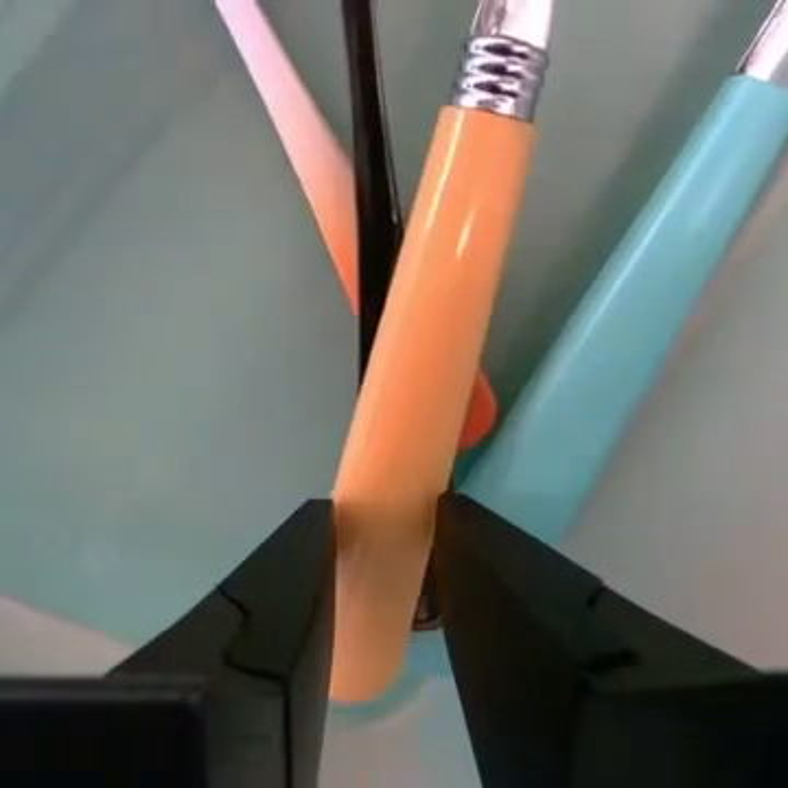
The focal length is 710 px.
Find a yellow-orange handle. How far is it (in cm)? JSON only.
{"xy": [410, 412], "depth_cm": 9.9}
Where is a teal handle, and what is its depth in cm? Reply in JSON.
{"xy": [530, 480], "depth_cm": 11.3}
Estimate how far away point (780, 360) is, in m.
0.122
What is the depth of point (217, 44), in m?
0.105
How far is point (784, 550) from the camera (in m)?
0.137
